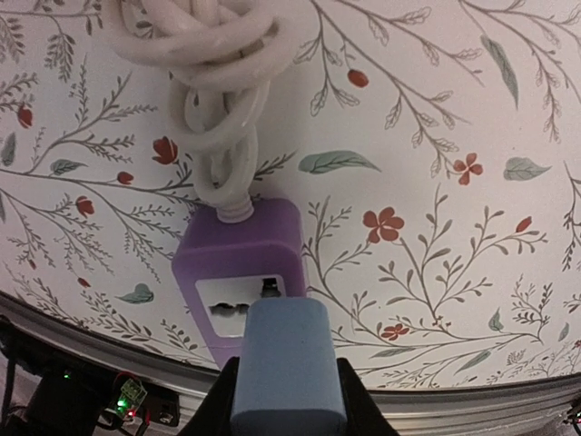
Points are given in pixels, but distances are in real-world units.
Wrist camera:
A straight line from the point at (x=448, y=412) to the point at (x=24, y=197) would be 0.39 m long.
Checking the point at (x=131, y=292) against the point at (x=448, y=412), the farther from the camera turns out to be the point at (x=448, y=412).
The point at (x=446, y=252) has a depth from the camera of 0.14 m.
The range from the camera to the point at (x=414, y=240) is 0.14 m.
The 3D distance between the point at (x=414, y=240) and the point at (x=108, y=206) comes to 0.15 m.
